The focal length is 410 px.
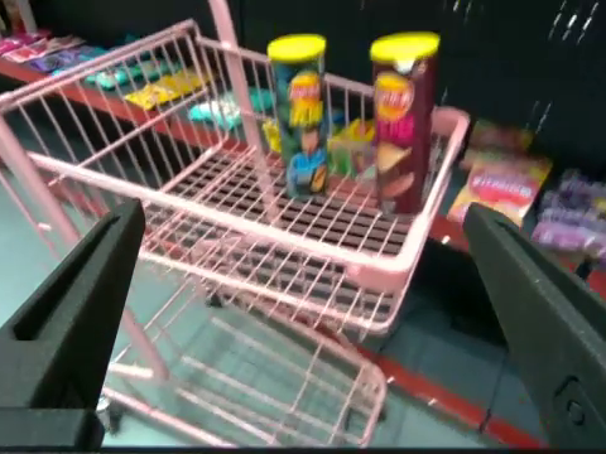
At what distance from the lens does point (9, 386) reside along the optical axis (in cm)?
6.4

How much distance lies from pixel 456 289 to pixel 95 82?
3.614ft

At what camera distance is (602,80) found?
74.7cm

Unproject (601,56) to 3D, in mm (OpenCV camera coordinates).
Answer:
(503, -289, 729)

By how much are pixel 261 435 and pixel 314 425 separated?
119 mm

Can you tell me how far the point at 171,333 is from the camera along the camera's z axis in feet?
3.52

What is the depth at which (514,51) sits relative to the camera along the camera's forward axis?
78.6 cm

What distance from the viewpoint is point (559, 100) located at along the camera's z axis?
79.5cm

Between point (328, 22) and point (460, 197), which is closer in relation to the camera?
point (460, 197)

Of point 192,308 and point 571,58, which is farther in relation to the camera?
point 192,308

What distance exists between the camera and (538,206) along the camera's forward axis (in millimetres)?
742

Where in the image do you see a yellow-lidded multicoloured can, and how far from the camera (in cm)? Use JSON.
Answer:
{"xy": [299, 119], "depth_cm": 51.8}

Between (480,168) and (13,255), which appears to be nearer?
(480,168)

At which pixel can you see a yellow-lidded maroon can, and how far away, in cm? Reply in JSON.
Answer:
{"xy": [403, 124], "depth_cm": 46.2}

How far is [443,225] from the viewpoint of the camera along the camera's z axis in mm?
713

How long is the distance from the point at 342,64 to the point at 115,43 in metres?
0.82

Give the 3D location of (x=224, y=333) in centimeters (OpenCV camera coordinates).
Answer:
(-21.3, 28.7, 107.7)

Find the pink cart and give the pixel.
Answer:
[251, 225]

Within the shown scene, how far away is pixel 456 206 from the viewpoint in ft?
2.38

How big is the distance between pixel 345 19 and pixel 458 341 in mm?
780
